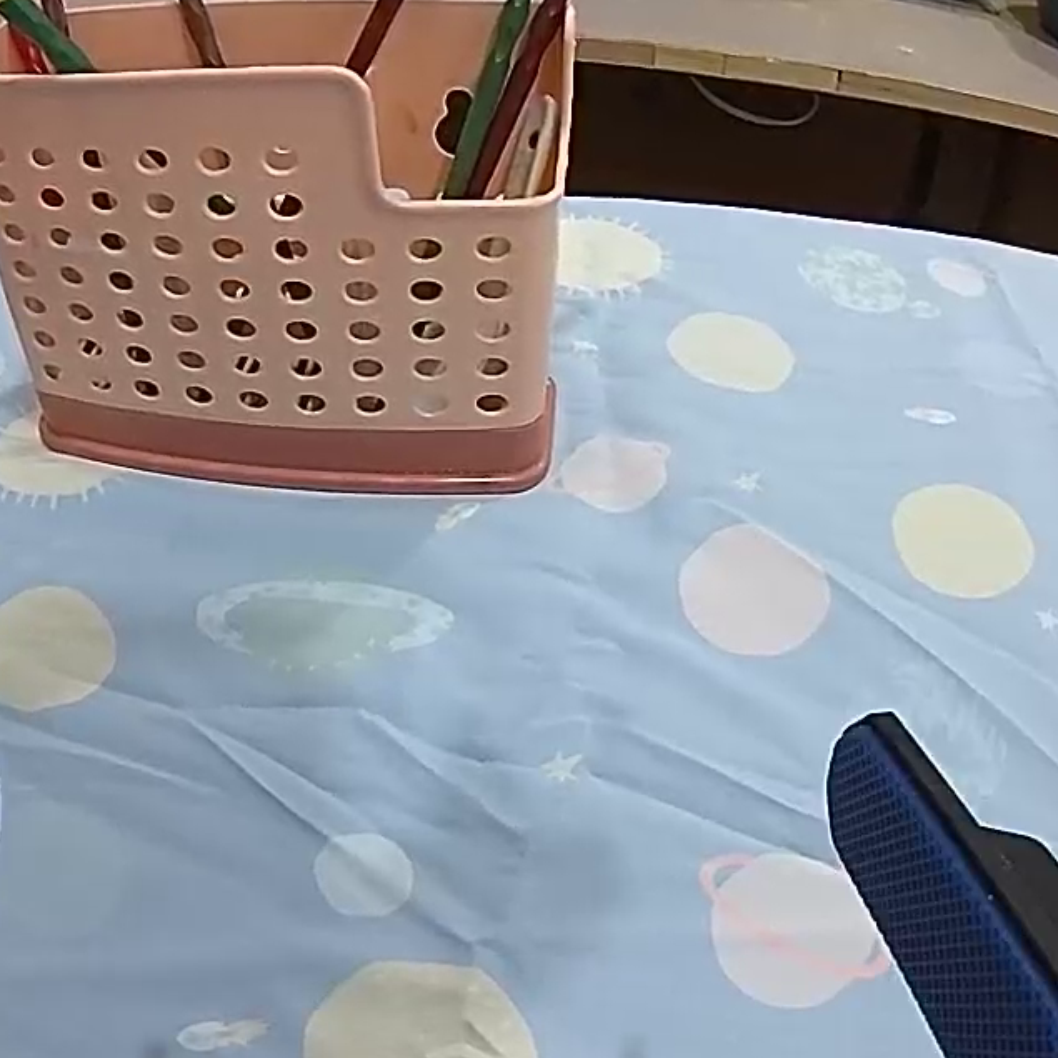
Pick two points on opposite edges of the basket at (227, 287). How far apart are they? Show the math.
Real size ≈ 15.9 cm
Opposite edges: (258, 0), (258, 484)
Size in the image = 484 − 0 = 484 px
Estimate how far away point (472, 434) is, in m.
0.329
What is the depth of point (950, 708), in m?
0.263
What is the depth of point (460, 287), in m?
0.293
